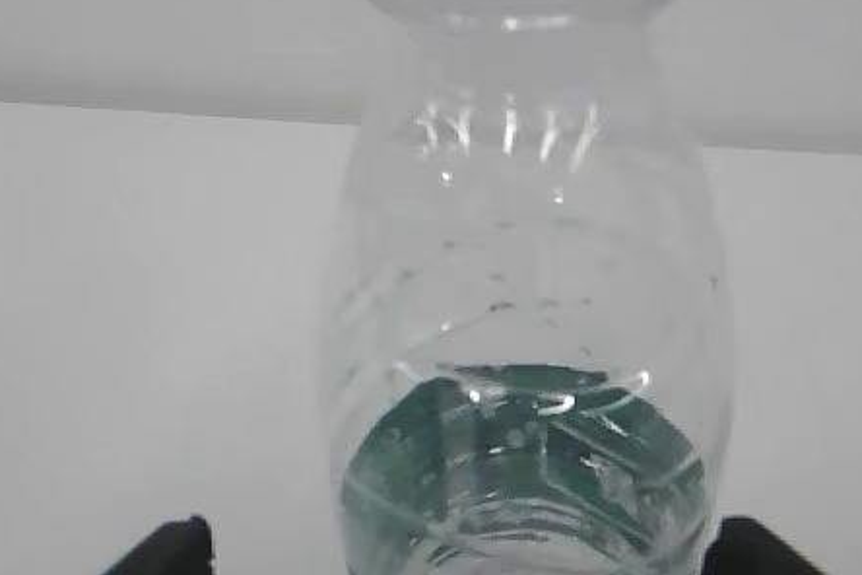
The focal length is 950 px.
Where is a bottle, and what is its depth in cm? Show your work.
Location: (525, 340)
Edges: (323, 390), (729, 390)
Span in the image = 729 - 323 = 406 px
Physical span ~ 12.2 cm
Depth = focal length * physical span / span in the image = 950 * 12.2 / 406 = 28.5 cm
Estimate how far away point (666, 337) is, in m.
0.305
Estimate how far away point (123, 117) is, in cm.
45.2
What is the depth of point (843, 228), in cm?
35.4
